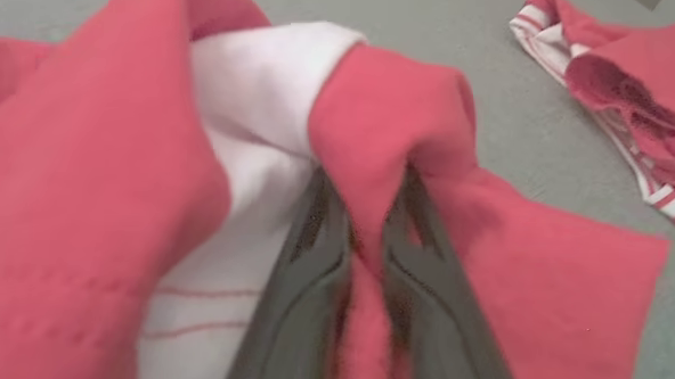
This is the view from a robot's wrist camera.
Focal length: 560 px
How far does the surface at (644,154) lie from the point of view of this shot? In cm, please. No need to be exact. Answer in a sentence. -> Along the camera's viewing axis, the surface at (644,154) is 28 centimeters out.
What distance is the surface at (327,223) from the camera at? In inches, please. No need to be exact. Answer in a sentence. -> The range from the camera to the surface at (327,223) is 3 inches.
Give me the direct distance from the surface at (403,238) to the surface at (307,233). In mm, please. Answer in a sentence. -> The distance separating the surface at (403,238) and the surface at (307,233) is roughly 14 millimeters.
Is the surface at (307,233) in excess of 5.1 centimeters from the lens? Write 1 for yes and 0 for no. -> 1
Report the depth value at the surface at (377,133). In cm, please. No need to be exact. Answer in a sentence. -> Looking through the camera, the surface at (377,133) is about 9 centimeters away.
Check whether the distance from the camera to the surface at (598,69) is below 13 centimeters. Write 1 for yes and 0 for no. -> 0
